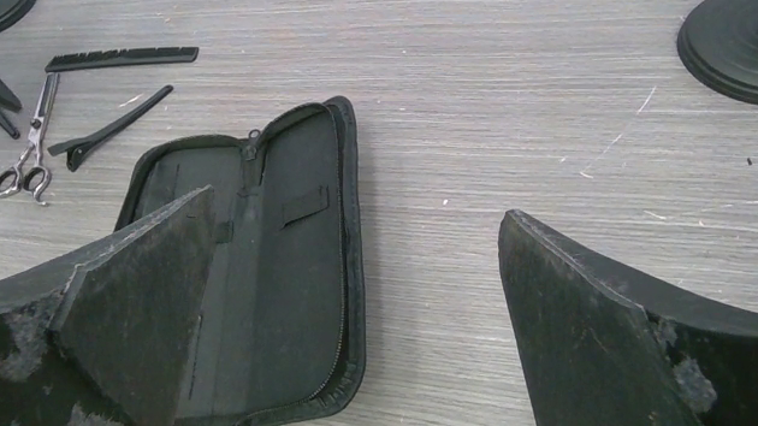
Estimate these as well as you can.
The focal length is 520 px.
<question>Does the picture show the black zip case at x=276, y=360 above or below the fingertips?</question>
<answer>below</answer>
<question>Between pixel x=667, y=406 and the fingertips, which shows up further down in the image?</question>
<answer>pixel x=667, y=406</answer>
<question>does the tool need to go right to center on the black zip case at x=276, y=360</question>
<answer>no</answer>
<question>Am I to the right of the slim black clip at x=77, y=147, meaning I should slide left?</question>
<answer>yes</answer>
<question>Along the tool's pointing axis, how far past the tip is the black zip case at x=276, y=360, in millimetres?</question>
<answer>21 millimetres</answer>
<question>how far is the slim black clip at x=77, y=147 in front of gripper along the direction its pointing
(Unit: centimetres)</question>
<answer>20.7 centimetres</answer>
